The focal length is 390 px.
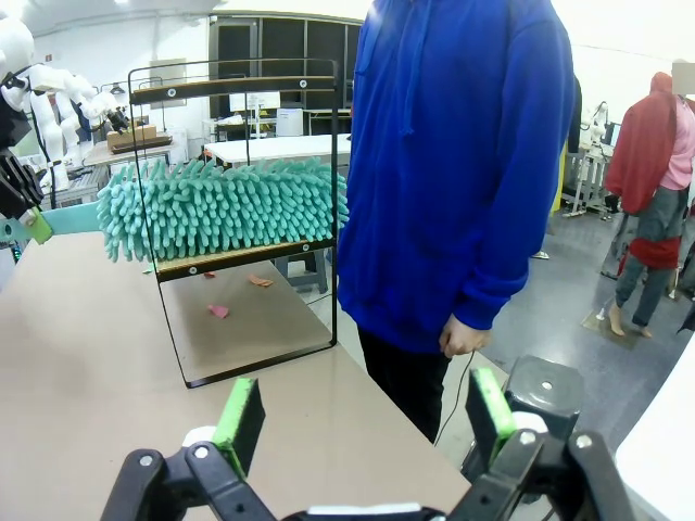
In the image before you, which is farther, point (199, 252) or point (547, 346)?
point (547, 346)

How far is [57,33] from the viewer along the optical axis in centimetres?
397.6

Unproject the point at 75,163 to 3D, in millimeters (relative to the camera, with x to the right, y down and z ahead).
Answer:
(-1986, -782, 2276)

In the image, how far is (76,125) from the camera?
7.328 feet

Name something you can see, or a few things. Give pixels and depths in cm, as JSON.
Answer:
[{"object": "shelf", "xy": [253, 251], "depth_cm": 41.5}, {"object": "blue hoodie", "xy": [466, 164], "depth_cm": 52.4}, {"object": "duster", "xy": [223, 207], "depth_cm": 39.9}]

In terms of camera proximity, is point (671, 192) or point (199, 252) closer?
point (199, 252)

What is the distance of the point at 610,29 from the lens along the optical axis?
3859 mm

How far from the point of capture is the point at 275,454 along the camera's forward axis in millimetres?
366

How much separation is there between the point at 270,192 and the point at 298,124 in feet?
18.612

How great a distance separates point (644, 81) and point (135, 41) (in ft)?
25.285

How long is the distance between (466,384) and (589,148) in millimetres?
3450

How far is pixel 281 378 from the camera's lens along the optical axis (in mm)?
471

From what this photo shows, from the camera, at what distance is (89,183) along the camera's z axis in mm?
1933

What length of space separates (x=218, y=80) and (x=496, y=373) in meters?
1.680

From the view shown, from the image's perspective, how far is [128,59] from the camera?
4.911 metres

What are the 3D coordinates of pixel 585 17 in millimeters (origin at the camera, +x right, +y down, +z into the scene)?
(3439, -3667, 4032)

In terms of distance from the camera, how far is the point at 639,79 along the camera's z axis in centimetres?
390.6
